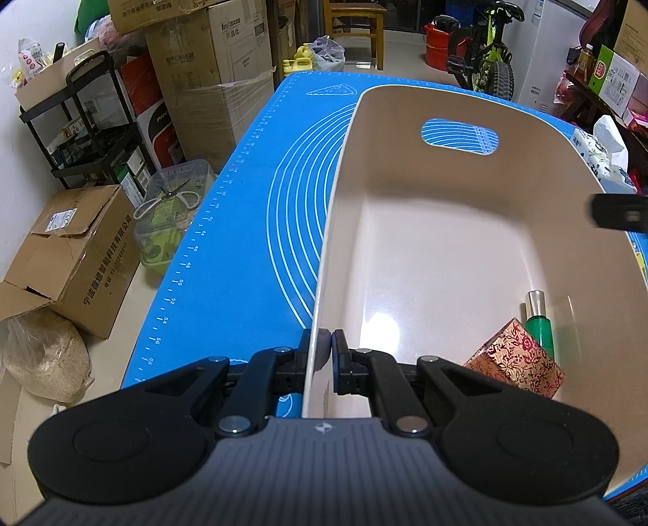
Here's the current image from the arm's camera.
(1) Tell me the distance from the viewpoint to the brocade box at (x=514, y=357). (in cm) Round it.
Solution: Approximately 15 centimeters
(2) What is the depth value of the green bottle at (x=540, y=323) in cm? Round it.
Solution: Approximately 20 centimeters
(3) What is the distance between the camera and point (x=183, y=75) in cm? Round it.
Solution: Approximately 71 centimeters
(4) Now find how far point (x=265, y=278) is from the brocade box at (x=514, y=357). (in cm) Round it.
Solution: Approximately 20 centimeters
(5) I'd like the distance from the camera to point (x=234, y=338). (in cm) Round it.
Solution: Approximately 23 centimeters
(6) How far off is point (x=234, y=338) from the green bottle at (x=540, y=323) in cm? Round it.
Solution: Approximately 25 centimeters
